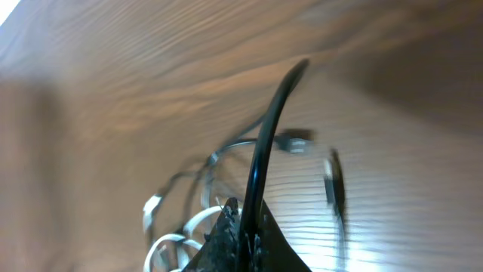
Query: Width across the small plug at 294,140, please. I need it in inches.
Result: 0.8
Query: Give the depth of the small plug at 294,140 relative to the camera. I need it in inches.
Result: 8.0
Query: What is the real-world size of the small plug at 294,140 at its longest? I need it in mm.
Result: 31
